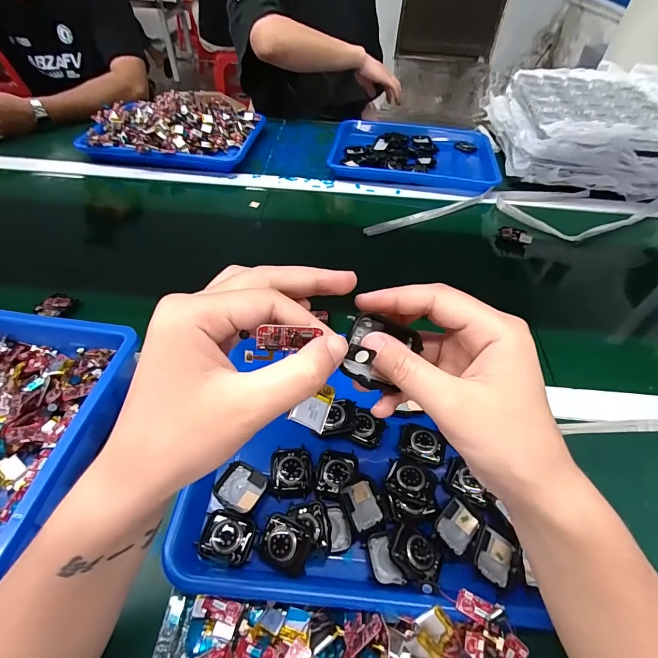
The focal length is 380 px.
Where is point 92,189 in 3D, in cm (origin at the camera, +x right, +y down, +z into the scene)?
(-80.9, -47.8, 130.1)

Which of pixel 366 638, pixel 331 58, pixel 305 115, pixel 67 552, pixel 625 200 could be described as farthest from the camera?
pixel 305 115

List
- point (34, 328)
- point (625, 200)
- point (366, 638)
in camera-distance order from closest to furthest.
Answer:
point (366, 638), point (34, 328), point (625, 200)

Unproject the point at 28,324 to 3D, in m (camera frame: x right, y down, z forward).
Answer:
(-0.335, -0.005, 0.424)

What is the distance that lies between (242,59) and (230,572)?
101.7 centimetres

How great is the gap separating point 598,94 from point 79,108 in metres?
1.121

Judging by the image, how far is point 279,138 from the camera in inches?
33.93

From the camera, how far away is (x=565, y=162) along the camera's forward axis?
66.9cm

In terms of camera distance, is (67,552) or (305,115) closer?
(67,552)

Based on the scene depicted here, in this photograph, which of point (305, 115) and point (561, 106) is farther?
point (305, 115)

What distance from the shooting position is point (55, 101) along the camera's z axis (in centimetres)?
84.8

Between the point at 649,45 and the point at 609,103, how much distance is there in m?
0.989

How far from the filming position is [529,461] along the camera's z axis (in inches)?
6.91

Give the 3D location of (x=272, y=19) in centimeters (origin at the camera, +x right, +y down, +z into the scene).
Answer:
(-11.3, -61.8, 75.7)

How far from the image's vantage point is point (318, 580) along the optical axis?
0.939 feet

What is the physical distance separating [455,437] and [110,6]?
4.499 feet

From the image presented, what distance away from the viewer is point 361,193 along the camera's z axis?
28.12 inches

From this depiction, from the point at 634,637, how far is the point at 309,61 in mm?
996

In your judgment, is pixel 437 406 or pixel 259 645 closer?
pixel 437 406

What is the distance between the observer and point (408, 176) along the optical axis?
712 mm

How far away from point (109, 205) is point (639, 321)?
1653 mm

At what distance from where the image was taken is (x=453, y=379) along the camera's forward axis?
0.183 meters

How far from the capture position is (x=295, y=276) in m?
0.187
